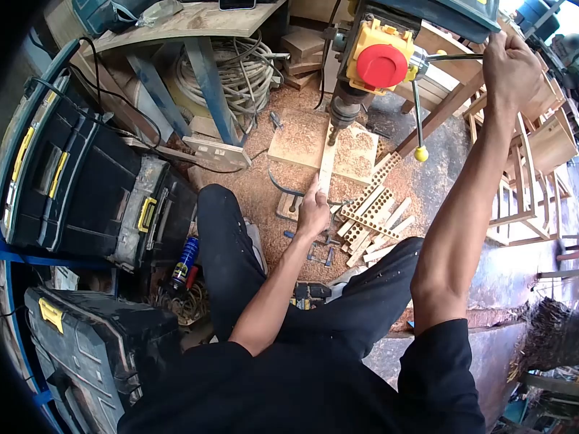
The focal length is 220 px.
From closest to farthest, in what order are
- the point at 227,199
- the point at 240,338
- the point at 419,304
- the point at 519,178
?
the point at 419,304, the point at 240,338, the point at 227,199, the point at 519,178

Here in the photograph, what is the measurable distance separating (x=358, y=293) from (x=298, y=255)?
0.20m

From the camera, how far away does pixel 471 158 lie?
0.589ft

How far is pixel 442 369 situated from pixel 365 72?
29.3 cm

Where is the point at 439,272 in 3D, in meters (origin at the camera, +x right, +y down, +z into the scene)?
(0.182, 0.071, 0.225)

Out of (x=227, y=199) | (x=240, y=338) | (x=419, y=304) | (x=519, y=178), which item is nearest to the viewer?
(x=419, y=304)

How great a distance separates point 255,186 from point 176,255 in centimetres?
44.1

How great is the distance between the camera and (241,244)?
496 millimetres

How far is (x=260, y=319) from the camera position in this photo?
342 mm

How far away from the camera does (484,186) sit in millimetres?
164

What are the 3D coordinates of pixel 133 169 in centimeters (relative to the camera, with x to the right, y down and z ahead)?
(-45.5, -13.1, 51.6)

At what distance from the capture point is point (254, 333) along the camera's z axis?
0.33 meters

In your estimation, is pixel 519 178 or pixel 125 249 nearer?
pixel 125 249

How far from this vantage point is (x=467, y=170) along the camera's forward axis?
18.5 cm

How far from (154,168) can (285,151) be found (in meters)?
0.39

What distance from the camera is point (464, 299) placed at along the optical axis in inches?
7.79

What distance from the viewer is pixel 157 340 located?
320 mm

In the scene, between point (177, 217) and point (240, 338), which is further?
point (177, 217)

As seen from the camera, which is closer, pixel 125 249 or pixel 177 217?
pixel 125 249

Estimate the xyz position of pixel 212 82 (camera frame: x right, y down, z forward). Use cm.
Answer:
(-22.3, -36.0, 50.5)

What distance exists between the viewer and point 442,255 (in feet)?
0.72

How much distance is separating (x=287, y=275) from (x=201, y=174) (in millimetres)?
753

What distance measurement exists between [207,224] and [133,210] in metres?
0.27
